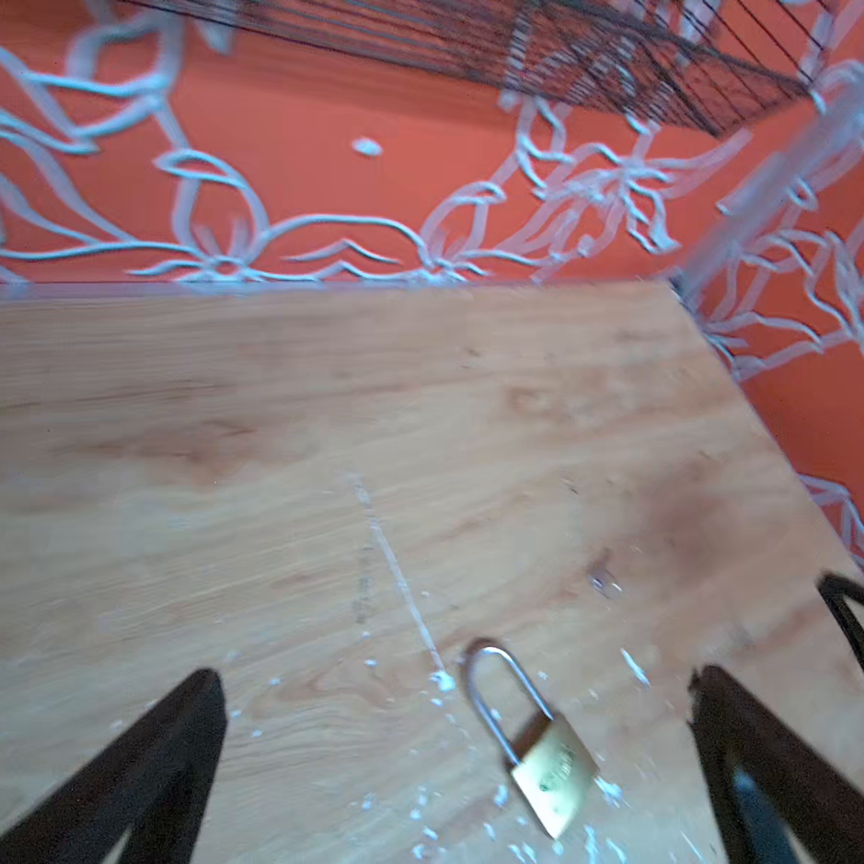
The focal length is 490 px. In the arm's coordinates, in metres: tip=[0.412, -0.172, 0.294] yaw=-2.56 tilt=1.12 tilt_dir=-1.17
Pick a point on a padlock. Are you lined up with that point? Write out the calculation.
Padlock: pixel (556, 769)
Spot straight below the gripper: (297, 759)
Gap right in the image ≈ 0.179 m
Gap up in the image ≈ -0.006 m
Image right, in the arm's axes = (cos(yaw), sin(yaw)) = (cos(-2.56), sin(-2.56)) = (-0.836, -0.549)
Image up, in the arm's axes = (-sin(yaw), cos(yaw)) = (0.549, -0.836)
Move = gap right × image right + gap up × image up = 0.179 × (-0.836, -0.549) + (-0.006) × (0.549, -0.836) = (-0.153, -0.093) m
Goal = tip + move = (0.412, -0.172) + (-0.153, -0.093) = (0.259, -0.265) m
Distance to move = √((-0.153)² + (-0.093)²) = 0.179 m
Lined up (within 0.02 m)? 0.179 ≥ 0.02, so no
